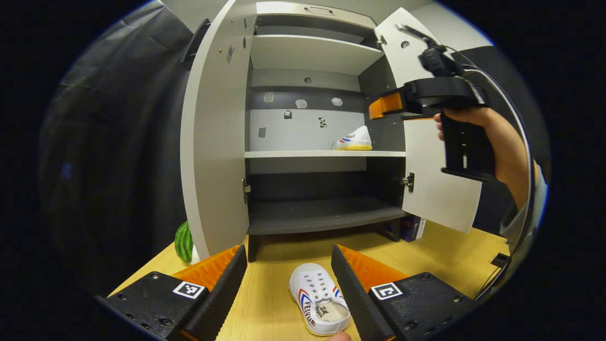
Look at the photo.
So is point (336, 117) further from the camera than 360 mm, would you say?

yes

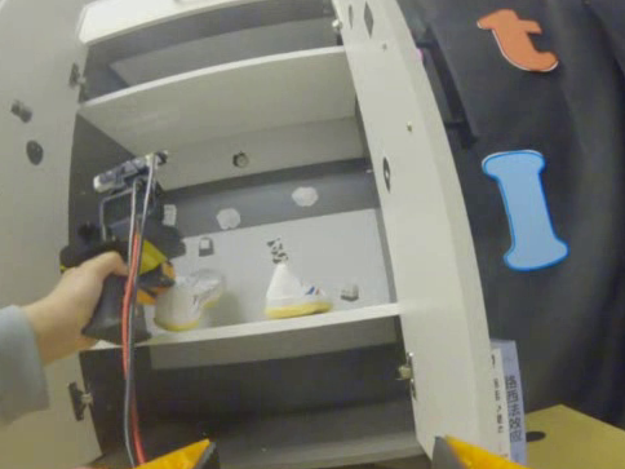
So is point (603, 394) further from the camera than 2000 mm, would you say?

no

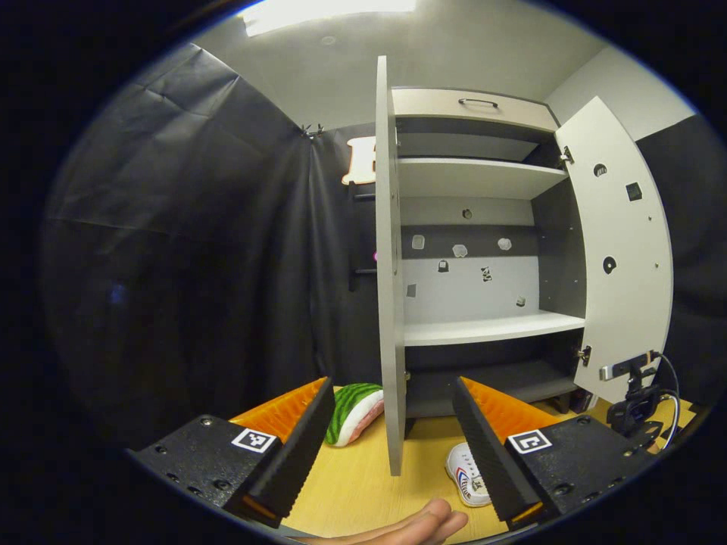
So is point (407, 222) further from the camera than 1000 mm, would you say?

no

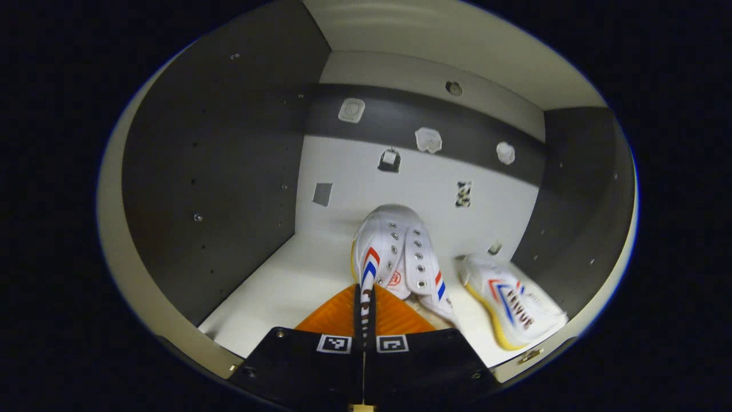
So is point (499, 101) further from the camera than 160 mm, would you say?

yes

